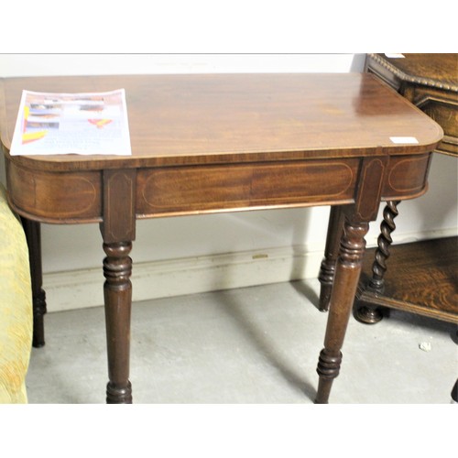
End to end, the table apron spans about 3 ft.
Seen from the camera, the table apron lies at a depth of 8 ft.
